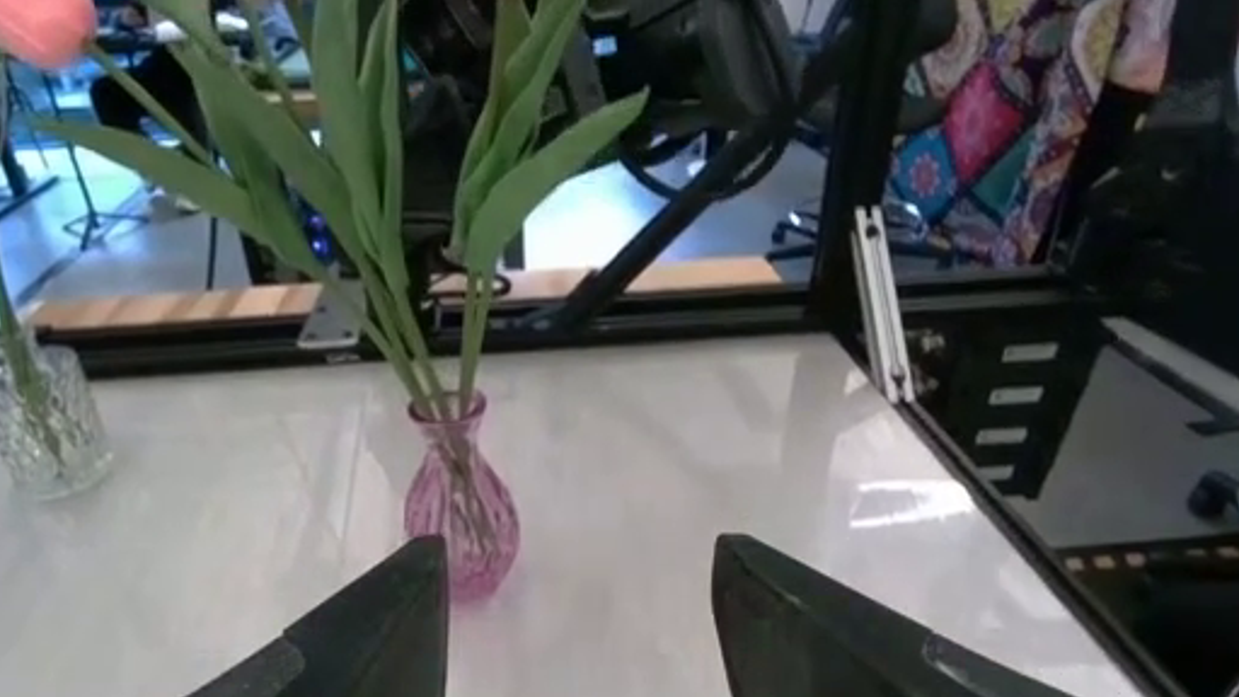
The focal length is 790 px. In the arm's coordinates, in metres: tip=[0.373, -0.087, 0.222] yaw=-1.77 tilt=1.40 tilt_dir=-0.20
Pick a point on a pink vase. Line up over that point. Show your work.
Pink vase: pixel (458, 509)
Spot straight below the gripper: below the image
Gap right in the image ≈ -0.039 m
Gap up in the image ≈ 0.235 m
Image right, in the arm's axes = (cos(yaw), sin(yaw)) = (cos(-1.77), sin(-1.77)) = (-0.198, -0.980)
Image up, in the arm's axes = (-sin(yaw), cos(yaw)) = (0.980, -0.198)
Move = gap right × image right + gap up × image up = -0.039 × (-0.198, -0.980) + 0.235 × (0.980, -0.198) = (0.238, -0.008) m
New position = tip + move = (0.373, -0.087) + (0.238, -0.008) = (0.611, -0.095) m
Distance to move = √(0.238² + (-0.008)²) = 0.238 m
Lined up to begin with (within 0.02 m)? 0.238 ≥ 0.02, so no
